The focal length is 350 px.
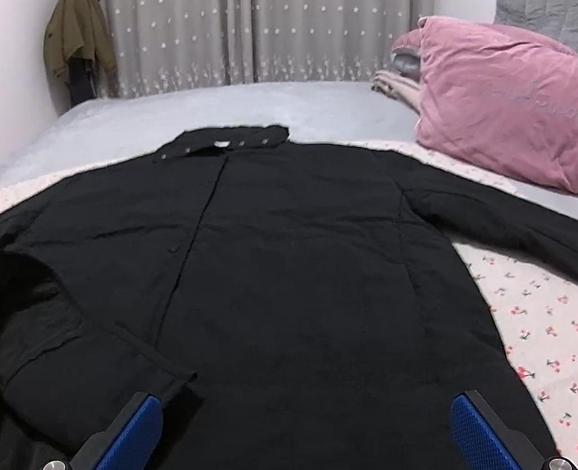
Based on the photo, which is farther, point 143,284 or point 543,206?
point 543,206

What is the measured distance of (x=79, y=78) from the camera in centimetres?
205.7

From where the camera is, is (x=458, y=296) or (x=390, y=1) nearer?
(x=458, y=296)

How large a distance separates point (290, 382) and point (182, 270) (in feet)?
0.581

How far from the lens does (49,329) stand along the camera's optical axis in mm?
255

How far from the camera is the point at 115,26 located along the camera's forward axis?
2071 millimetres

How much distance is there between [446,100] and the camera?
661mm

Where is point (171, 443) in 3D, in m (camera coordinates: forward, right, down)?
(0.191, -0.081, 0.134)

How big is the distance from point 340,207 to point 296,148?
0.229 meters

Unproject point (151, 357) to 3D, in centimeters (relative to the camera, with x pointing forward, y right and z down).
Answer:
(22.7, -10.1, 8.5)

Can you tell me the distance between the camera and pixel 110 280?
13.30 inches

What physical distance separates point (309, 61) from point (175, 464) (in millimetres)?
2655

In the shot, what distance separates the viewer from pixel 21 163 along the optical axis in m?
0.893

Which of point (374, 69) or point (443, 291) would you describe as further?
point (374, 69)

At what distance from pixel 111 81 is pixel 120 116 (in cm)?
154.7

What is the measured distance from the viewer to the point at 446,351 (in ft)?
0.807

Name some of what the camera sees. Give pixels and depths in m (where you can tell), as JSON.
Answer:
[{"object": "pink pillow", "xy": [531, 123], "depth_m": 0.576}, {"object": "olive jacket", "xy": [79, 32]}, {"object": "grey bedspread", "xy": [249, 106], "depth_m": 1.102}]

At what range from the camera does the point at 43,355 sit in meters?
0.218
